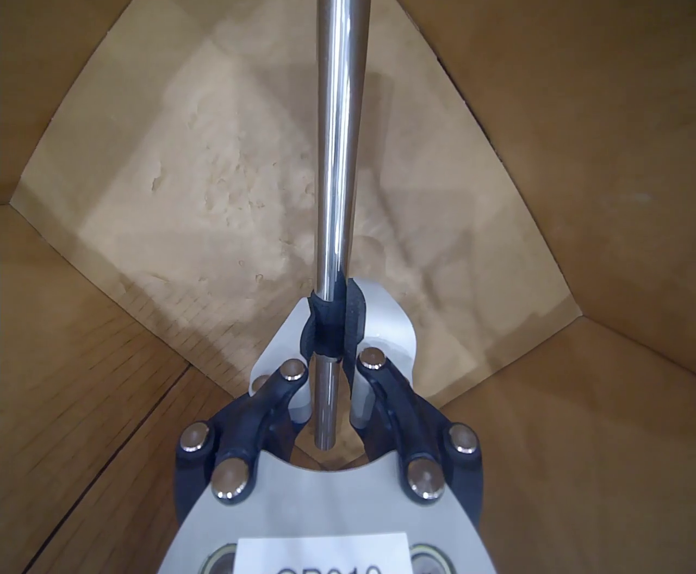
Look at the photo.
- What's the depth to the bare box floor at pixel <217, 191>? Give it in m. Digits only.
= 0.135
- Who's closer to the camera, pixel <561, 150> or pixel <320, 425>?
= pixel <561, 150>
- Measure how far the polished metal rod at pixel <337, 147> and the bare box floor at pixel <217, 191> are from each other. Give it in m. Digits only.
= 0.077
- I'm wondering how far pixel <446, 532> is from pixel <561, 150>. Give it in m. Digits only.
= 0.126
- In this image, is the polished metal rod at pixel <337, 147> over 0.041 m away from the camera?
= Yes.
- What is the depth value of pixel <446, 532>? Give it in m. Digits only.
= 0.051
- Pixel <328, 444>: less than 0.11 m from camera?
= No.
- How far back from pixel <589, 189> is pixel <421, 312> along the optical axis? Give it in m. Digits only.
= 0.070
